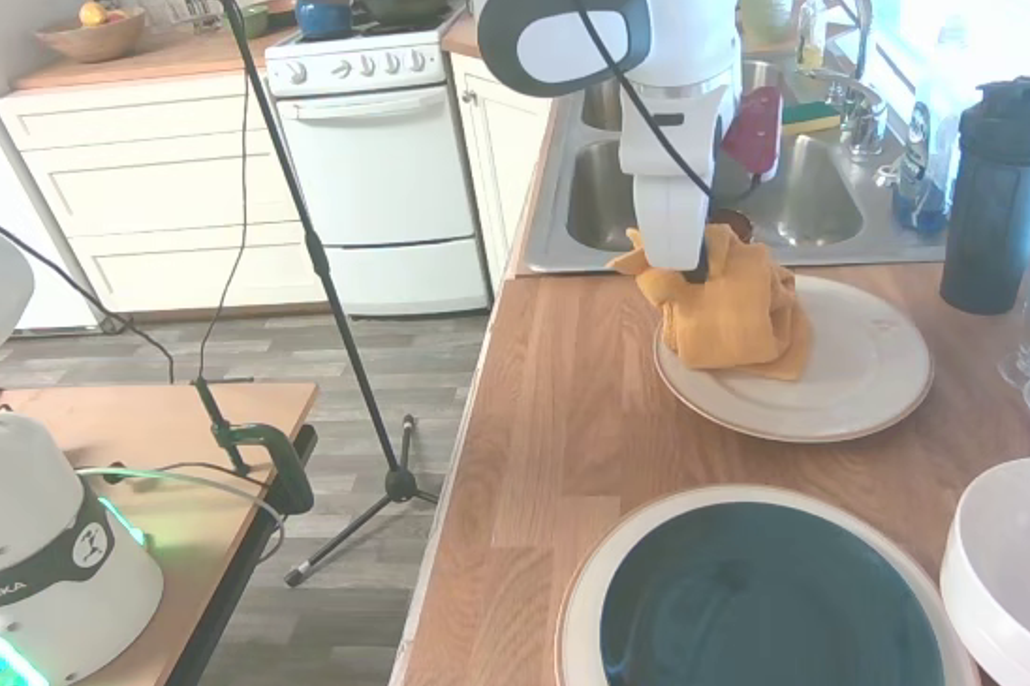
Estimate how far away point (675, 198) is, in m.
0.505
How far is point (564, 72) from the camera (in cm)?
47.0
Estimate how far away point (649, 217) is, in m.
0.518
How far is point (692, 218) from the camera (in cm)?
50.8
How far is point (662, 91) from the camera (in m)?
0.504
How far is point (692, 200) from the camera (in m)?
0.502
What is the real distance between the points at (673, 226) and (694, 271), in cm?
15.7
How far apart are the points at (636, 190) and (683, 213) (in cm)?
3.6
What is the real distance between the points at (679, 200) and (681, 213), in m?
0.010
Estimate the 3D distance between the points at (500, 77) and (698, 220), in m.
0.166
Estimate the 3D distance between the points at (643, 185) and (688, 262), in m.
0.067
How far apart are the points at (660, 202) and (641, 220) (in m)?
0.021
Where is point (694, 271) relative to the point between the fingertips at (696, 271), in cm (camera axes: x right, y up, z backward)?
-0.4, 0.0, 1.3
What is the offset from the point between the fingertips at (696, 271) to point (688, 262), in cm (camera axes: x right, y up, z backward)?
-3.3, 0.8, 14.4
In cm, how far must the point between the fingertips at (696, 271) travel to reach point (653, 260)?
14.8
